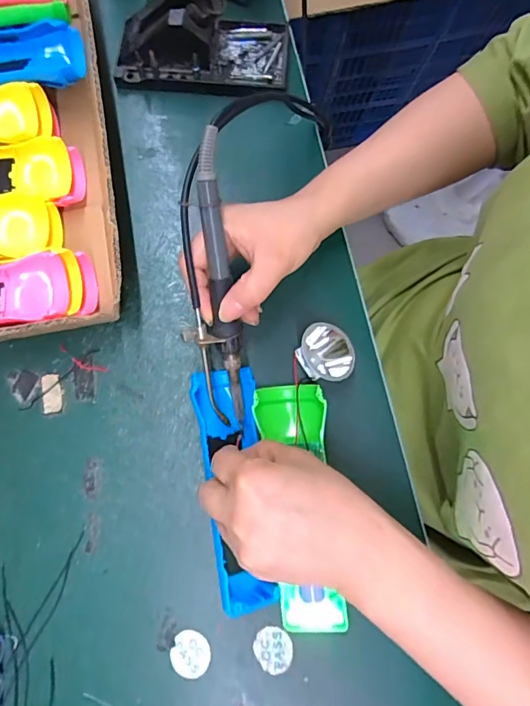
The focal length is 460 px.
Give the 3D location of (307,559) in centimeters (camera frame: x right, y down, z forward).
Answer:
(1.9, 10.6, 27.5)

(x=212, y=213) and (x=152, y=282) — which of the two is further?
(x=152, y=282)

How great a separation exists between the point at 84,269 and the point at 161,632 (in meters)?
0.265

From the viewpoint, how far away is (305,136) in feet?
1.316

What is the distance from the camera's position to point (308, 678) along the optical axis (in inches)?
14.23

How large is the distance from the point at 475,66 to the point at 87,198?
31.9 centimetres

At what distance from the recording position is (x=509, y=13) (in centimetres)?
78.6

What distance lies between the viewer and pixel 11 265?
0.991 feet

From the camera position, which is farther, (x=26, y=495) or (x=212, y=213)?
(x=26, y=495)

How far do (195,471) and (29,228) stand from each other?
0.744ft

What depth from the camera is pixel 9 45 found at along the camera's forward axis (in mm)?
316

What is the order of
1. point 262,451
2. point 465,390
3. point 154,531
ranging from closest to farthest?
1. point 465,390
2. point 262,451
3. point 154,531

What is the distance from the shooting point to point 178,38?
33.6 centimetres

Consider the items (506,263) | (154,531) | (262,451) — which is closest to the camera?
(506,263)

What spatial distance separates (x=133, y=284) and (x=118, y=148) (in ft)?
0.435

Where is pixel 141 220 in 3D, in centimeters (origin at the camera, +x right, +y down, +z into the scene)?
(-11.0, -11.7, 37.6)

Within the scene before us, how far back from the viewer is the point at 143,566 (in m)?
0.357

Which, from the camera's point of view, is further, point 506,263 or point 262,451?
point 262,451

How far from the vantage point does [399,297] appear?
17.48 inches

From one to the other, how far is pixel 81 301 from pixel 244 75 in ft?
0.855

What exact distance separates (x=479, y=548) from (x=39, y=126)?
419 millimetres

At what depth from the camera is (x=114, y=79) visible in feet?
1.217

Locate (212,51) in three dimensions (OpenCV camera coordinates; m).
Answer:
(-0.048, -0.280, 0.376)
